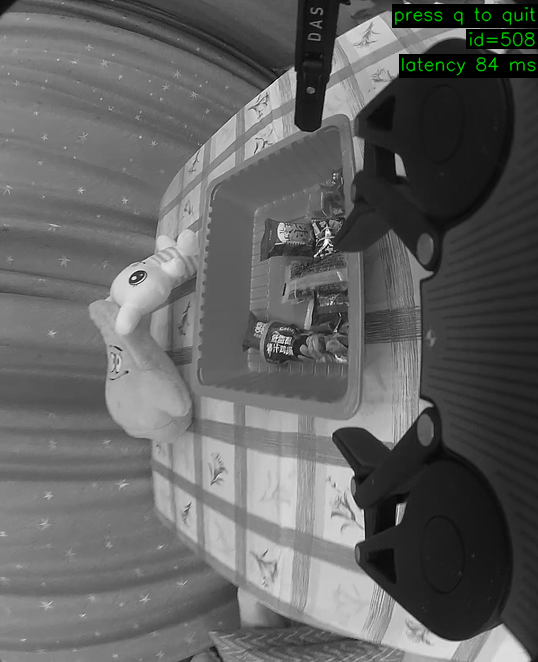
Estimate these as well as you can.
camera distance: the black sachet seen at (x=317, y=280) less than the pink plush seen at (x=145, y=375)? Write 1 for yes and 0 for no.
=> 1
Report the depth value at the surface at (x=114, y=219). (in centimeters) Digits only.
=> 69.6
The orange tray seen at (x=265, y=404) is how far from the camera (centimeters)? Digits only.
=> 26.9
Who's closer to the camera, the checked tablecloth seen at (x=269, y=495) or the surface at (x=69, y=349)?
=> checked tablecloth seen at (x=269, y=495)
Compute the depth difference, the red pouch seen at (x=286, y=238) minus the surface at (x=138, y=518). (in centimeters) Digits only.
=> -30.8
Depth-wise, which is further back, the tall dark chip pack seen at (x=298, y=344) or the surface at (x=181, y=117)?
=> surface at (x=181, y=117)
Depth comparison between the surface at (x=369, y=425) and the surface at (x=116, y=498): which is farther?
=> surface at (x=116, y=498)
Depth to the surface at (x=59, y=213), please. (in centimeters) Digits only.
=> 59.4
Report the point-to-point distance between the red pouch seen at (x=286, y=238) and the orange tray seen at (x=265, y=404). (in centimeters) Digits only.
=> 16.5
